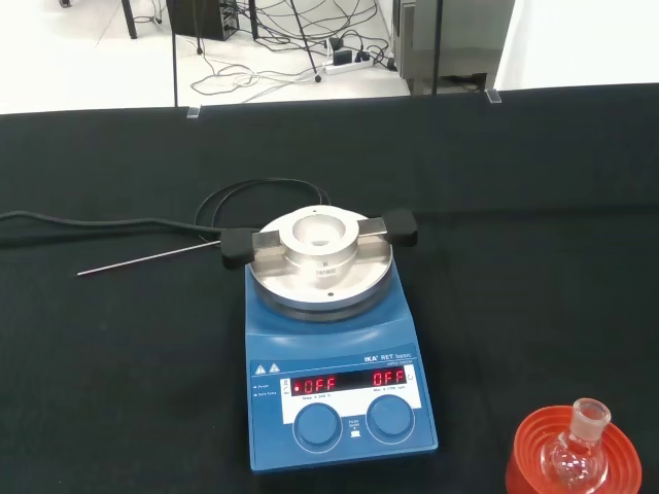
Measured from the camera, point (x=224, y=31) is 3.082 meters away.
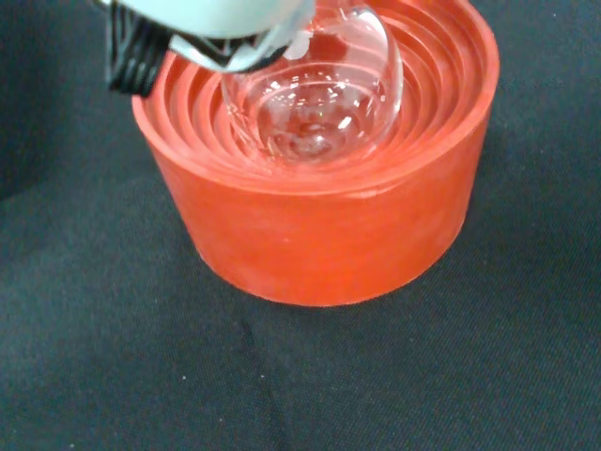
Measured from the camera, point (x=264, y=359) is 0.154 meters away.
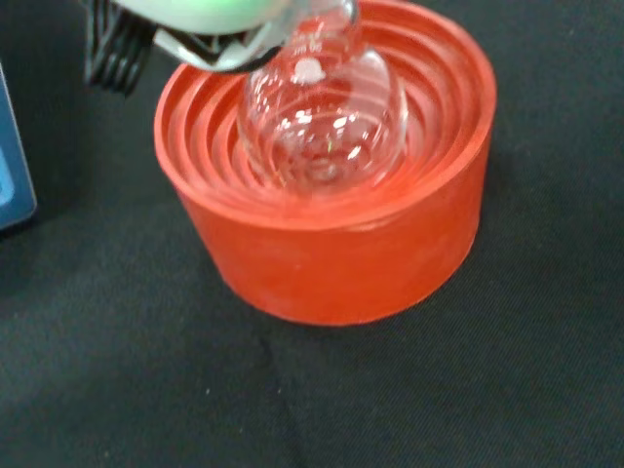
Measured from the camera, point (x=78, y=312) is 0.195 meters away.
